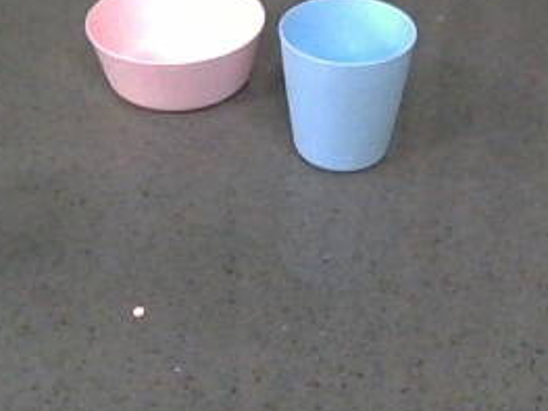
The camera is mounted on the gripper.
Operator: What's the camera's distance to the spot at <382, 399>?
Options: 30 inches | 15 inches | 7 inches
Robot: 15 inches
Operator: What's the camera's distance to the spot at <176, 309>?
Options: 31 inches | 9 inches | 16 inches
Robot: 16 inches
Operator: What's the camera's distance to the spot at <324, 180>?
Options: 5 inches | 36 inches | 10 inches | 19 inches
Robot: 19 inches
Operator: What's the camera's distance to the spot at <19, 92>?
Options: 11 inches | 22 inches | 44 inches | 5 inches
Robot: 22 inches
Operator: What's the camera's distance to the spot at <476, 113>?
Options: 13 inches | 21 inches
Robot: 21 inches
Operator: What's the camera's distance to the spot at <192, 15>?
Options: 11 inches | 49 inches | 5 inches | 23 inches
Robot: 23 inches
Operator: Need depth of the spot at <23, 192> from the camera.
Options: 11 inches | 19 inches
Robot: 19 inches
